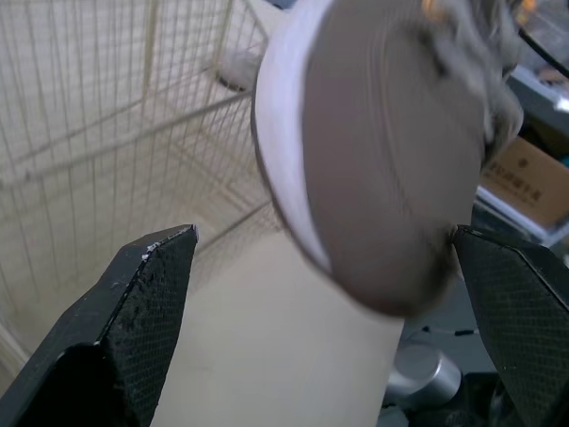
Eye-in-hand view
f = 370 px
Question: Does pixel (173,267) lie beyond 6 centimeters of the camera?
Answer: Yes

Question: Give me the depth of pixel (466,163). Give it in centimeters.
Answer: Approx. 12.9 centimeters

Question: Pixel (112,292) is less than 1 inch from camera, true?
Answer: No

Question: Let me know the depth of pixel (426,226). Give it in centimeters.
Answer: Approx. 10.5 centimeters

